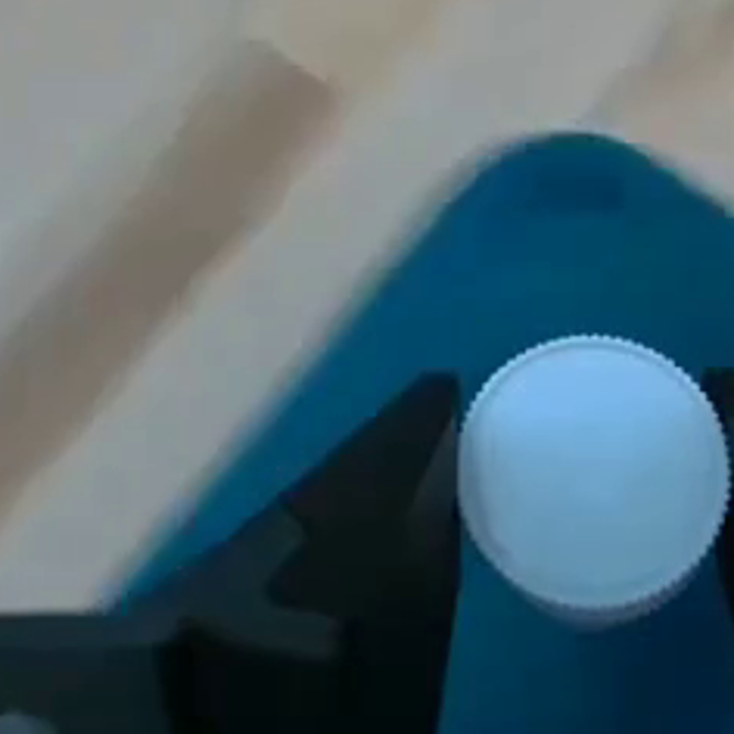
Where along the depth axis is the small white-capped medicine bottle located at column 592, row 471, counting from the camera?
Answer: 92 mm.
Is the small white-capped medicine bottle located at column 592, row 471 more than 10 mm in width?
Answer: Yes.
